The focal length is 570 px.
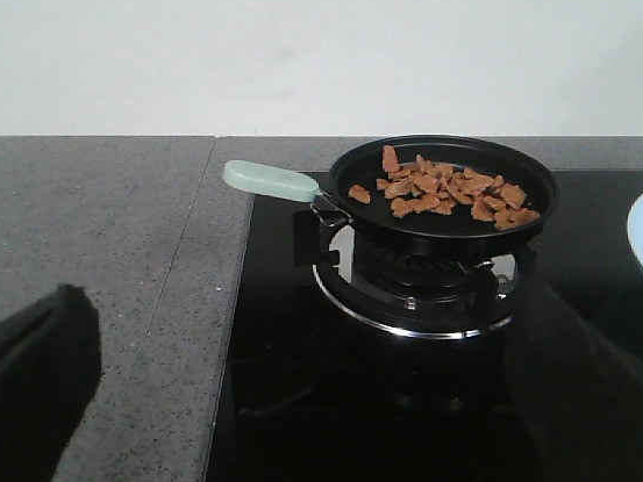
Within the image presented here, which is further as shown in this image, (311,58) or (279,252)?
(311,58)

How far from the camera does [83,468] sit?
12.90 inches

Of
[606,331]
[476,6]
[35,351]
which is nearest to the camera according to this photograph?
[35,351]

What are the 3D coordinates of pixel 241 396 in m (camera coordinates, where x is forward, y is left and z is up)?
(0.365, 0.050, -0.097)

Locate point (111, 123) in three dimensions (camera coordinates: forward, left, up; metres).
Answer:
(0.688, 0.255, 0.143)

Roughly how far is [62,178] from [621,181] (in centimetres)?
59.3

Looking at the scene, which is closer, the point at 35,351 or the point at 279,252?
the point at 35,351

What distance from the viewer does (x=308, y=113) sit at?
2.246ft

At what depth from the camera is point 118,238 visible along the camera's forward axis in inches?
20.23

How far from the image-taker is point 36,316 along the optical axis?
0.272ft

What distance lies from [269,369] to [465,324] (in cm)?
13.9

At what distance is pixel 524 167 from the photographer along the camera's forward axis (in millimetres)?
444

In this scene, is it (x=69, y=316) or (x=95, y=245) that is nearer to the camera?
(x=69, y=316)

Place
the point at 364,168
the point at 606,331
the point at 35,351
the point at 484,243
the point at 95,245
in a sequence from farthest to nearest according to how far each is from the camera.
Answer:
the point at 95,245, the point at 364,168, the point at 606,331, the point at 484,243, the point at 35,351

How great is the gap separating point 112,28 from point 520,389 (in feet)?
2.108

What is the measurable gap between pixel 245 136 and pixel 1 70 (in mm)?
285

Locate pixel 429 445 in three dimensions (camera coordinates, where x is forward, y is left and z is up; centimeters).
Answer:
(33.6, -6.2, -11.7)

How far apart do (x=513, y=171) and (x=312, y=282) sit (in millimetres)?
183

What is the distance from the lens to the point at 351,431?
1.127ft

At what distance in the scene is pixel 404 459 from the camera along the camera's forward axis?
0.329m

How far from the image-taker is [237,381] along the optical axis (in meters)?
0.375

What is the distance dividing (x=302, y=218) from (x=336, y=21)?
0.301 meters

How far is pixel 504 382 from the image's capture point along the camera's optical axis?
1.202ft
